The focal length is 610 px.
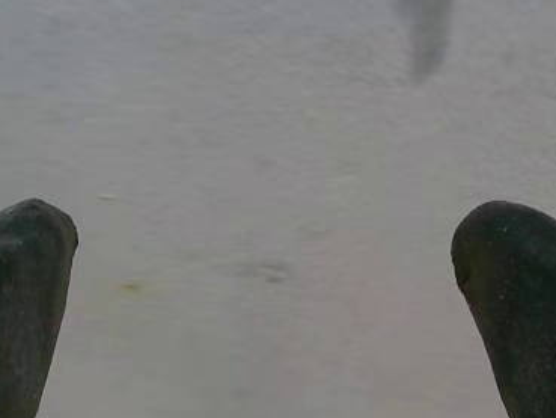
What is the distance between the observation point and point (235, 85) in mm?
219

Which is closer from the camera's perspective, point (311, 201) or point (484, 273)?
point (484, 273)

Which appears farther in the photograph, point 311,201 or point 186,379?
point 186,379

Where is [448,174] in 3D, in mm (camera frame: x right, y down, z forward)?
(62, -13, 231)

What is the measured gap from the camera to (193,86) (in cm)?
22.1

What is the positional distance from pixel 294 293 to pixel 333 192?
0.204 feet

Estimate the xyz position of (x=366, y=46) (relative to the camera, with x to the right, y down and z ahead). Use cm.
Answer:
(2.9, -5.4, 20.4)

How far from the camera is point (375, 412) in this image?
330 millimetres

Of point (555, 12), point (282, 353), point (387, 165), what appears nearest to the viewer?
point (555, 12)

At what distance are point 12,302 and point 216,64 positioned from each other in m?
0.16

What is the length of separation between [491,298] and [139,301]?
9.28 inches

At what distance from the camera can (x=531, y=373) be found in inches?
3.23

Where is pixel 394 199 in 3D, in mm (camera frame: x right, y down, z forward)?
(44, -4, 242)

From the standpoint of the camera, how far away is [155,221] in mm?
268

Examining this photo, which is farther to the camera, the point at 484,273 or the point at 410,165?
the point at 410,165

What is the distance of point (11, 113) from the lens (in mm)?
239

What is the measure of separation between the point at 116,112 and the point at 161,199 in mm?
45

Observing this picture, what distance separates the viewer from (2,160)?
25.6 cm

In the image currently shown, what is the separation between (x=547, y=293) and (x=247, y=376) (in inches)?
10.51

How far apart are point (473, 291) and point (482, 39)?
123 millimetres

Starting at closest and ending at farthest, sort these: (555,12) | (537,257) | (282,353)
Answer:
1. (537,257)
2. (555,12)
3. (282,353)

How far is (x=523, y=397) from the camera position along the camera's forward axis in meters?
0.09

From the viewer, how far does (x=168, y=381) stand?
342 millimetres
